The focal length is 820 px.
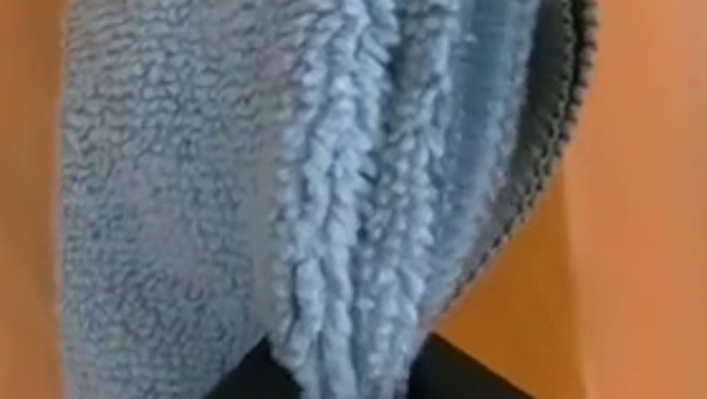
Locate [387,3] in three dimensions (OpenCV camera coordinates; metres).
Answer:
(0.004, -0.023, 0.097)

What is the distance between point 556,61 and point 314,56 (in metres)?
0.031

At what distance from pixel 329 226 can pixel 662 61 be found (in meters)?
0.078

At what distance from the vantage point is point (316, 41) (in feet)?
0.312

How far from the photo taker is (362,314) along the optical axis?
0.299 ft

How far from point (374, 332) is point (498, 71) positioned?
3.4 centimetres

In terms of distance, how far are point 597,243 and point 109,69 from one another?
8.8 centimetres

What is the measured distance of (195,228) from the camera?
0.374ft

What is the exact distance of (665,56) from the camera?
142 mm

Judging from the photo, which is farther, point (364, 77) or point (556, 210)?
point (556, 210)

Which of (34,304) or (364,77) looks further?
(34,304)

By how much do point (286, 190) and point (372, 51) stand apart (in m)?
0.019

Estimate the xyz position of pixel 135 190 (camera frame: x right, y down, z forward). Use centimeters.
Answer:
(-3.3, -0.1, 11.9)

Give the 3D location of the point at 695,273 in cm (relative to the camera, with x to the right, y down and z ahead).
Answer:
(5.8, 1.3, 14.6)

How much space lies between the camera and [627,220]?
147 mm

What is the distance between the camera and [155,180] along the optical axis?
0.117m

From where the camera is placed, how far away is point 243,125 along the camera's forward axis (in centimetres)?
10.7

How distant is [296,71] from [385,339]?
3.2cm

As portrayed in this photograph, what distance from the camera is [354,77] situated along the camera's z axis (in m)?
0.095

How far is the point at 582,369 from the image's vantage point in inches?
5.96
